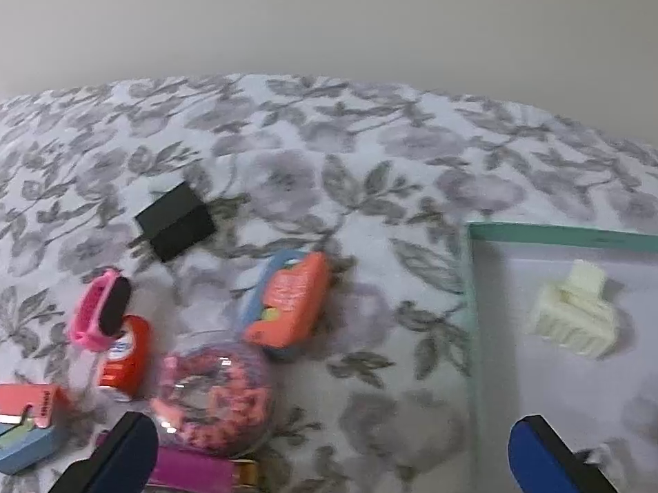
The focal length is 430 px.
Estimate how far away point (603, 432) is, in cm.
20.4
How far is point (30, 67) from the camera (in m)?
0.56
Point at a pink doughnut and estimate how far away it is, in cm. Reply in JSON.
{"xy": [216, 399], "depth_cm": 21.6}
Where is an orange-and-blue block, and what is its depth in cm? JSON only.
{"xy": [23, 427], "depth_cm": 21.5}
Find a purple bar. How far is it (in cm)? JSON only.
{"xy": [192, 473], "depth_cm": 18.9}
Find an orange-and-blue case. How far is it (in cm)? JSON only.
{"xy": [290, 314], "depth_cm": 24.8}
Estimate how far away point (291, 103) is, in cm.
42.1
